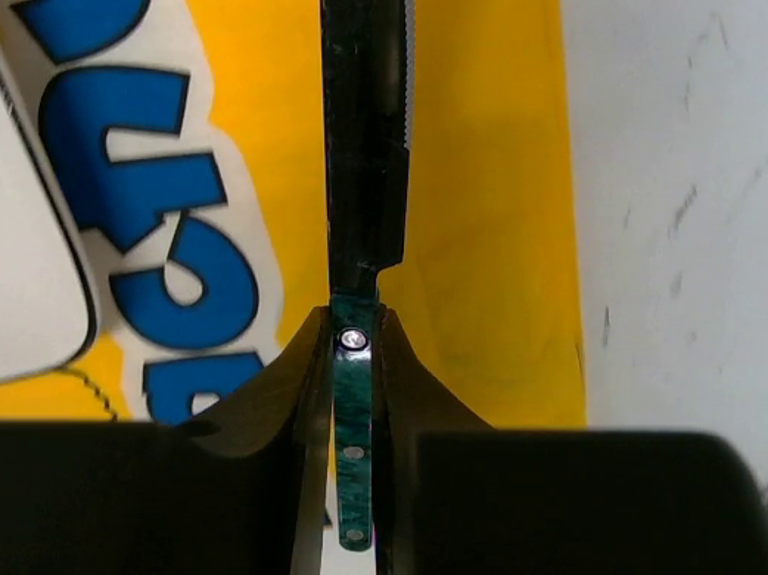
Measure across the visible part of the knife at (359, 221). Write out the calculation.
Actual size ≈ 1.6 cm
Edges: (329, 222), (404, 220)
Size in the image = √((404 - 329)² + (222 - 220)²) = 75 px
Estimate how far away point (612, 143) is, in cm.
16.0
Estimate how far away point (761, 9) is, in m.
0.145
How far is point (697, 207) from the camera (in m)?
0.167
